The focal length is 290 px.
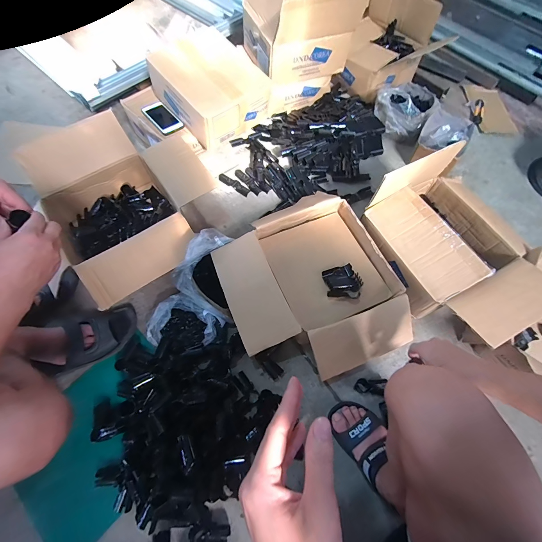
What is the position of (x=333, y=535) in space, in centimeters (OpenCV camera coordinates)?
(4.3, 18.4, 19.9)

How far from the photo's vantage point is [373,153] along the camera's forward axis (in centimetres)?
103.6

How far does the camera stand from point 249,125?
110.1 cm

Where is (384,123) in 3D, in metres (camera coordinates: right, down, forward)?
(0.421, -0.546, 1.060)

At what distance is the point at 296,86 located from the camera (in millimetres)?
1061

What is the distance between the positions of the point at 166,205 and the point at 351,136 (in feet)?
2.240

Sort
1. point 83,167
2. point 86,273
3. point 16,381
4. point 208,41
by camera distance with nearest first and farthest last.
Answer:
point 16,381, point 86,273, point 83,167, point 208,41

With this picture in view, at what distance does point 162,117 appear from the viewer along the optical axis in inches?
42.23

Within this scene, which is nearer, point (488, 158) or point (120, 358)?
point (120, 358)

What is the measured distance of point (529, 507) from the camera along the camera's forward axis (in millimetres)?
320

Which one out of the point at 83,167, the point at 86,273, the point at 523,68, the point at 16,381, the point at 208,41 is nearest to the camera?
the point at 16,381

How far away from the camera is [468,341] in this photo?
766mm

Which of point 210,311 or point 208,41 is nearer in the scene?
point 210,311

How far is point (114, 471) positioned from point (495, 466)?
0.738 meters

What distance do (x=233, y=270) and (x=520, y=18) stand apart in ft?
5.846

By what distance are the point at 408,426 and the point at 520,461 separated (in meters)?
0.124

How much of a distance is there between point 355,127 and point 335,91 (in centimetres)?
28.7

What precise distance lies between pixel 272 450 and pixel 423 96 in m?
1.312

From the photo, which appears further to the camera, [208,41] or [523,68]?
[523,68]

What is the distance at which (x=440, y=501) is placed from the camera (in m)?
0.340

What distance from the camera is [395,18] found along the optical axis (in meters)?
1.129

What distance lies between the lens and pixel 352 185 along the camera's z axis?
99.0cm

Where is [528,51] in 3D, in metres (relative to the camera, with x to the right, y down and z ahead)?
(1.121, -0.955, 1.243)
